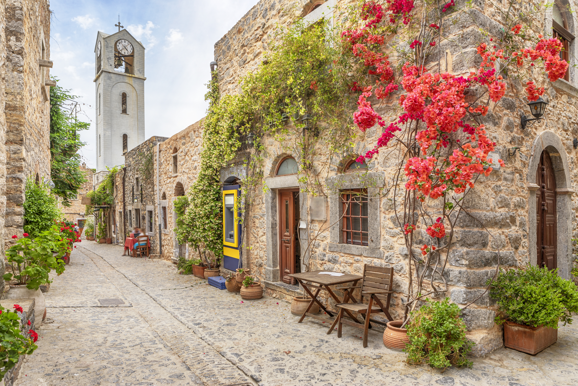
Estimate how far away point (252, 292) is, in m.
6.35
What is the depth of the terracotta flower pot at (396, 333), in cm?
389.8
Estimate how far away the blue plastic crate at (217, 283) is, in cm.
756.2
